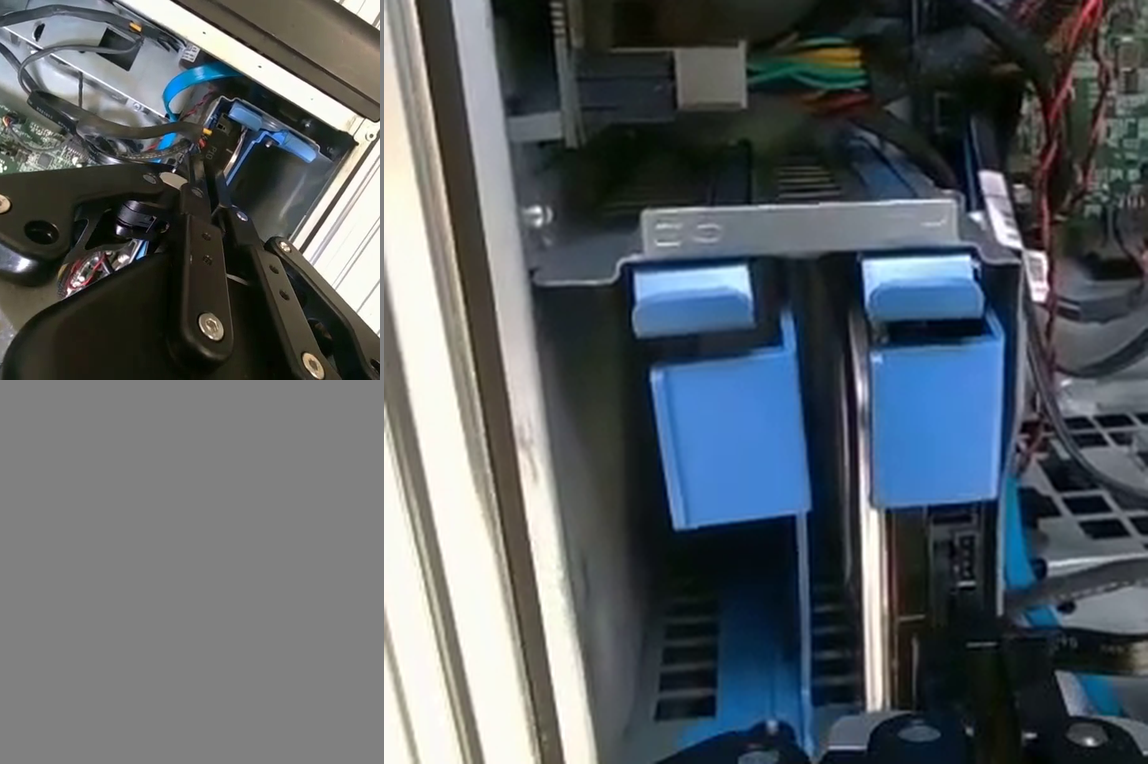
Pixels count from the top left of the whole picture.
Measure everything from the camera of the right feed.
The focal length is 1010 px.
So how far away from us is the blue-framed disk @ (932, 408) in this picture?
149 millimetres
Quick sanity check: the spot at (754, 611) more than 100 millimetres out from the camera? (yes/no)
yes
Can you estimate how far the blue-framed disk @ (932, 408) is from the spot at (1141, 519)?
119 millimetres
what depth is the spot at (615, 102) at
150 millimetres
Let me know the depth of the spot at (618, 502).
202 millimetres
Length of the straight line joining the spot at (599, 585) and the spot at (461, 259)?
71 millimetres
